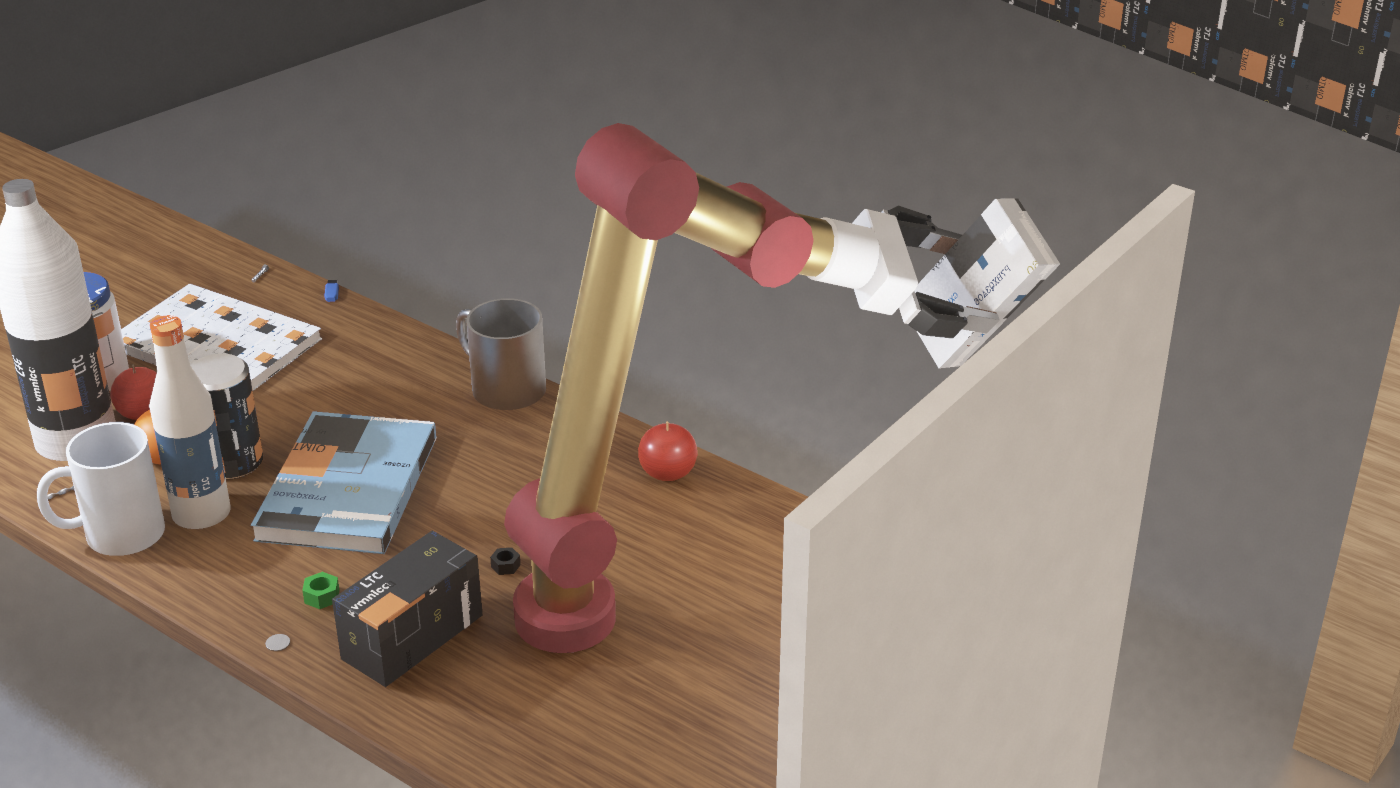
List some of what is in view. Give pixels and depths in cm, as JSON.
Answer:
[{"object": "coin", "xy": [277, 642], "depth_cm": 183.4}, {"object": "bottle", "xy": [49, 324], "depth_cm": 197.8}]

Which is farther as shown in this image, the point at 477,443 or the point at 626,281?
the point at 477,443

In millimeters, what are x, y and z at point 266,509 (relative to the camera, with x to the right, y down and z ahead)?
(-442, 118, 1970)

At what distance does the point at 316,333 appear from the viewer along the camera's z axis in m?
2.261

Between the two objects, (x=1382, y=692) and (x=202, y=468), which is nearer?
(x=202, y=468)

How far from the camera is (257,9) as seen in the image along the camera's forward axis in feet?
15.299

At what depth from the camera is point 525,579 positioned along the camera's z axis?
1.858 m

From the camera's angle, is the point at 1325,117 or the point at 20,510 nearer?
the point at 20,510

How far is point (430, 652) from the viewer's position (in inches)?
71.70

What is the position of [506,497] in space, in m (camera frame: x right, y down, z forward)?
(-0.203, 0.108, 2.020)

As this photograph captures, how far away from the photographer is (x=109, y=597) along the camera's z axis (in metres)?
1.927

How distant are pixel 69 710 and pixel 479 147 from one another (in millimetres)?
1893

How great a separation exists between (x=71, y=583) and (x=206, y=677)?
35.2 cm

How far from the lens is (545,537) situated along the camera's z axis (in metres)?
1.756

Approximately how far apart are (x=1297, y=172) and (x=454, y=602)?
3.053 metres

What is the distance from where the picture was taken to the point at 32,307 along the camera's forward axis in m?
1.963

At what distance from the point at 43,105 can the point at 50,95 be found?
0.091ft

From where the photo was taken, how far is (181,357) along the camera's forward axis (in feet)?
6.179
